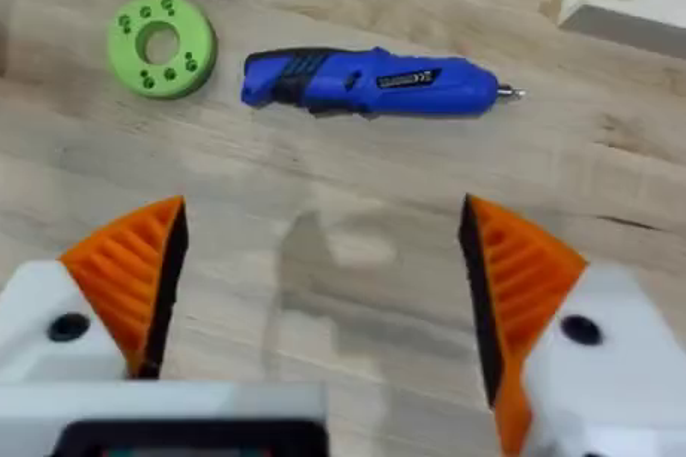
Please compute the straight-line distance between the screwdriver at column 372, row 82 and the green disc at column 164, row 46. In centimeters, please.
Roughly 18.6 centimeters.
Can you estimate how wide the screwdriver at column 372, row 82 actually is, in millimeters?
Roughly 52 millimeters.
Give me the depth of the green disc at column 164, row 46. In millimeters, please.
Roughly 472 millimeters.
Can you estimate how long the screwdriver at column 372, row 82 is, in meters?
Roughly 0.203 meters.
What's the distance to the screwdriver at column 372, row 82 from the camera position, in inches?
Roughly 16.7 inches.
